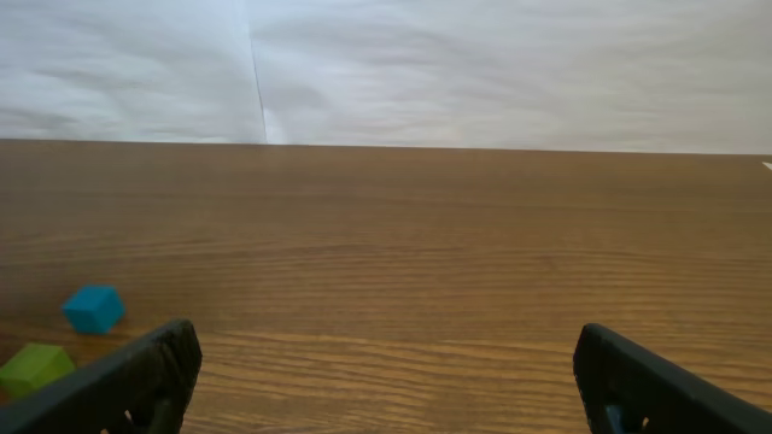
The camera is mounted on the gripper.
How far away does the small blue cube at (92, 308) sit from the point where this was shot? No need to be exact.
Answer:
Close to 31 centimeters.
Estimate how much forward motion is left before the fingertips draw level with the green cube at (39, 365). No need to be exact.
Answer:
Close to 10 centimeters.
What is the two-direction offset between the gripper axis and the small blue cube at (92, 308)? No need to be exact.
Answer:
The alignment correction needed for the small blue cube at (92, 308) in the end effector's frame is 23 centimeters to the left and 13 centimeters down.
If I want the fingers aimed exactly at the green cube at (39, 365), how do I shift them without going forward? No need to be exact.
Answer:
Slide 23 centimeters to the left and 13 centimeters down.
